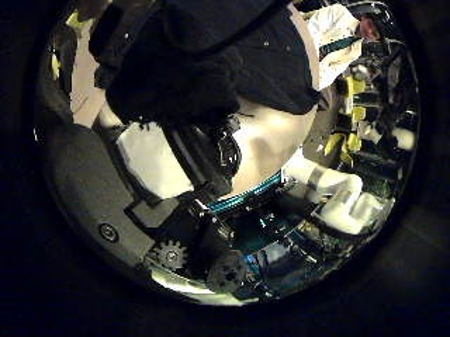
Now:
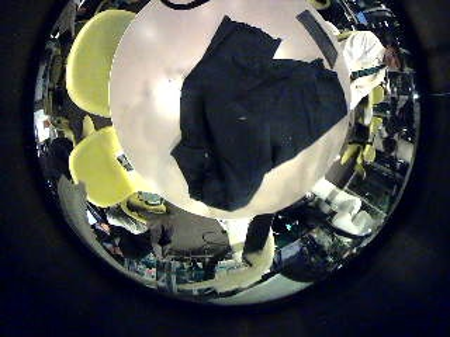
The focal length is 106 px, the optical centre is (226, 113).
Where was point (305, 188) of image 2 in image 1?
[272, 165]
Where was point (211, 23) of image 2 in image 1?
out of view
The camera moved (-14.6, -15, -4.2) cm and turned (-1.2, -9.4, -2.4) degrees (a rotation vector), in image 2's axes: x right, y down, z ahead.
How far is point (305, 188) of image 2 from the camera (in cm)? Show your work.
Match in image 1: (272, 165)
Lens distortion: too large to triangulate
Depth ≈ 30.0 cm
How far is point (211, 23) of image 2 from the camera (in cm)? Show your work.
Match in image 1: out of view, so can't triangulate
Depth ≈ 19.4 cm
